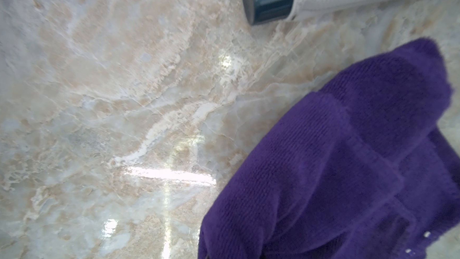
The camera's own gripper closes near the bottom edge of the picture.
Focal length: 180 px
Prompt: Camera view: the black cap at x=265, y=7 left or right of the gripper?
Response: With the gripper as reference, the black cap at x=265, y=7 sits to the right.

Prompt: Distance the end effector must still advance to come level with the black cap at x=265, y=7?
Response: In the gripper's forward direction, the gap from the tips to the black cap at x=265, y=7 measures 38 mm.

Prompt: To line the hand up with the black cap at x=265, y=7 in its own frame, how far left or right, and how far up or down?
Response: To line the gripper up with the black cap at x=265, y=7 in its own frame, it should move 11 mm to the right and 107 mm up.

